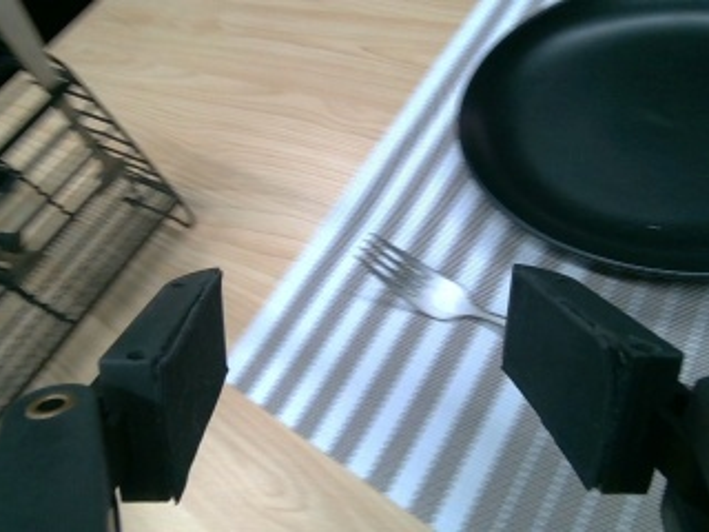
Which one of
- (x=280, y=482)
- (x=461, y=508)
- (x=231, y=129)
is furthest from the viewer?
(x=231, y=129)

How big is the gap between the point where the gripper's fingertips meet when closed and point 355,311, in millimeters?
156

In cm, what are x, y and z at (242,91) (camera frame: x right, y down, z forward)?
(-9.6, -14.8, 40.4)

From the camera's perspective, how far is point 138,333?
7.3cm

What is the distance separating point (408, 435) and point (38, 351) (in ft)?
0.845

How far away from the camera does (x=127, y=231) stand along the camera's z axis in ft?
1.144

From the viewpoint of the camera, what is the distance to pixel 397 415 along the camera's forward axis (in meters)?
0.233

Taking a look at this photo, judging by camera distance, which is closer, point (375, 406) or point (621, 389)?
point (621, 389)

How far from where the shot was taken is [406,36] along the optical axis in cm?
38.2

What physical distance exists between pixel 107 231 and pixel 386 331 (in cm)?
23.6

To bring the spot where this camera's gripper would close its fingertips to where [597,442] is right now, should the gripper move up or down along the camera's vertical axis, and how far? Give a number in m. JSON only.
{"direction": "down", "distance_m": 0.018}

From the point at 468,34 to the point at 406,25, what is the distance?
0.179ft

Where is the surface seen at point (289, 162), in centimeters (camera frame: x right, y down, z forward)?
(-4.7, -7.4, 34.3)

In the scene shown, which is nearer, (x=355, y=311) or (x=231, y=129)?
(x=355, y=311)

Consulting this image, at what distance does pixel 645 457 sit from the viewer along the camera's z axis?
0.241 ft

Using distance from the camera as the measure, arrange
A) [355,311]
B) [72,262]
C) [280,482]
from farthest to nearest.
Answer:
1. [72,262]
2. [355,311]
3. [280,482]

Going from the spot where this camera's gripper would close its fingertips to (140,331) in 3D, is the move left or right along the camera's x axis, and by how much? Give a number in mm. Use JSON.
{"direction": "left", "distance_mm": 36}

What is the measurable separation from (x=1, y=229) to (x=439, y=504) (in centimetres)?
41.9

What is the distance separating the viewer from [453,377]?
0.236m

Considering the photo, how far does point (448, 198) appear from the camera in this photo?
0.290m

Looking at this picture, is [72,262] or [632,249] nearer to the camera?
[632,249]

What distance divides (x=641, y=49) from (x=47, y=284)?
1.410 feet

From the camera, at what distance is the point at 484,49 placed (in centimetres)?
35.0

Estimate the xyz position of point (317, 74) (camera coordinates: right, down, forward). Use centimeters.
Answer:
(-3.0, -15.5, 38.7)

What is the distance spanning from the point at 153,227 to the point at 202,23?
28.9 cm

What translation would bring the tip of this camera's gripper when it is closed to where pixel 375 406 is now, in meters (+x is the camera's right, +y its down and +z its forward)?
(0.008, 0.061, 0.125)

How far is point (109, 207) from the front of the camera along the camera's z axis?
0.368 metres
